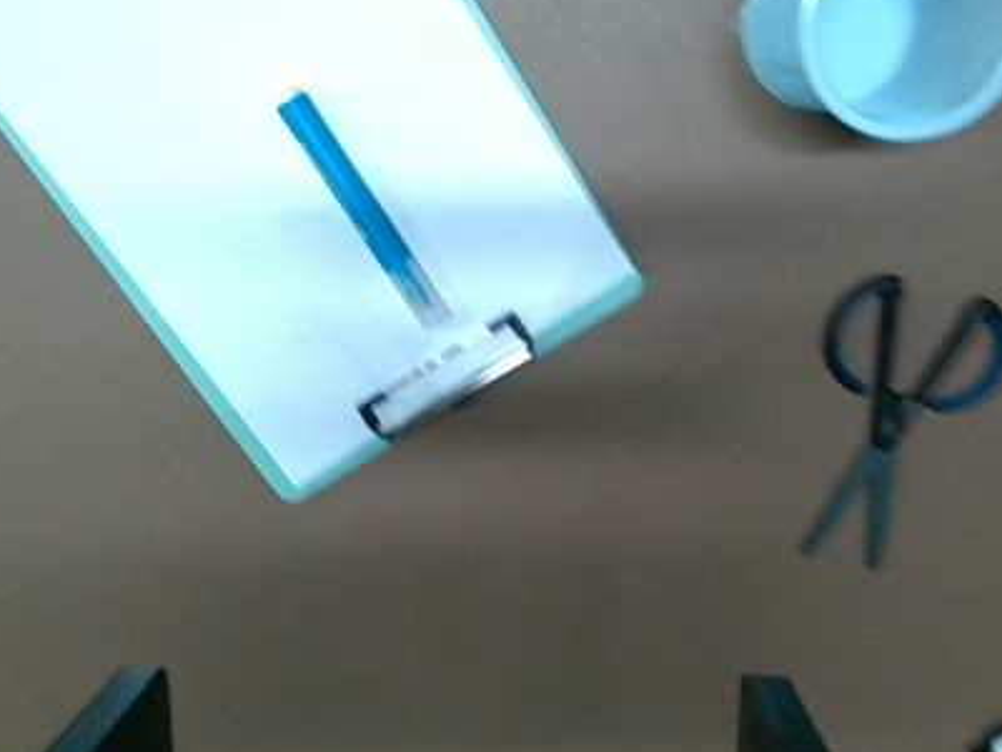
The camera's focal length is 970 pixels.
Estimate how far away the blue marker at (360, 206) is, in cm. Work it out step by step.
True span ≈ 12.8 cm
Endpoints: (290, 99), (438, 323)
Apparent span = √((438 − 290)² + (323 − 99)²) = 268 px
Distance from the camera = focal length × true span / apparent span = 970 × 12.8 / 268 = 46.3 cm
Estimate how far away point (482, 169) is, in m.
0.469
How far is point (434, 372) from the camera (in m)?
0.493
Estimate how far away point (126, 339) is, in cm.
49.0
